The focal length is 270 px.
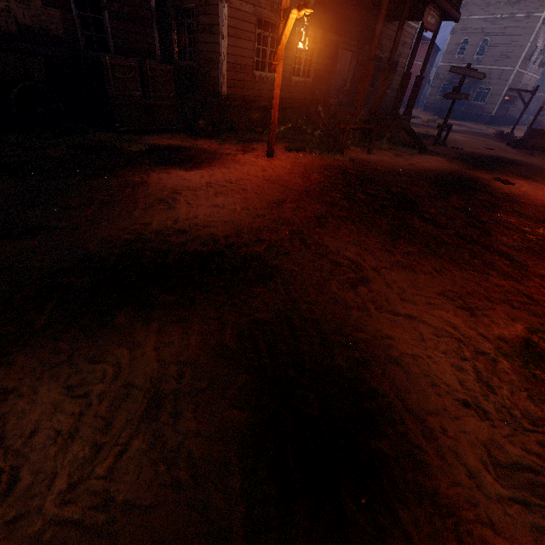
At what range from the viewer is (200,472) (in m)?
1.62

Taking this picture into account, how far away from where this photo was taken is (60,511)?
1381 millimetres

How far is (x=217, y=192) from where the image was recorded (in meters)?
5.24

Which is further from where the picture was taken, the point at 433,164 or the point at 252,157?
the point at 433,164

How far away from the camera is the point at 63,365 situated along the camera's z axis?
2045mm

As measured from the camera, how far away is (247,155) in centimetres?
768

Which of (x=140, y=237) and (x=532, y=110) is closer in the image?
(x=140, y=237)

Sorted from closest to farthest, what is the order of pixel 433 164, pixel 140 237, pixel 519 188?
1. pixel 140 237
2. pixel 519 188
3. pixel 433 164

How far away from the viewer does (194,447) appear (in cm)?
171

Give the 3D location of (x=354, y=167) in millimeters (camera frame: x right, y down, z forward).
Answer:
(2431, -3112, 8062)

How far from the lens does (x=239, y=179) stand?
6000 millimetres

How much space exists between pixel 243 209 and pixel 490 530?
441cm

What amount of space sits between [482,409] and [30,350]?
3572 mm

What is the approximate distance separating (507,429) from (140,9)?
13104mm

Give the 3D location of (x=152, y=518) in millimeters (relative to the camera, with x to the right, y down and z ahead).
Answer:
(-628, 1280, 1420)

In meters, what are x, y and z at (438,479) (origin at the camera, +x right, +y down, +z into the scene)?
(1.04, 1.30, 1.71)

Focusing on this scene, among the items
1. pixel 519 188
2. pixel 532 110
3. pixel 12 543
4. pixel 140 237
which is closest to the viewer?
pixel 12 543

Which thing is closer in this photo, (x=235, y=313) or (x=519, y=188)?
(x=235, y=313)

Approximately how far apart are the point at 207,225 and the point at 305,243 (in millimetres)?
1497

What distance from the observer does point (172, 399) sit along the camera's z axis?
76.2 inches

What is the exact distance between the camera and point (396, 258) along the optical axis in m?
3.92

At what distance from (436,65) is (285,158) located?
79381 mm

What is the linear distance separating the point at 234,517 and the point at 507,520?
1.59 meters
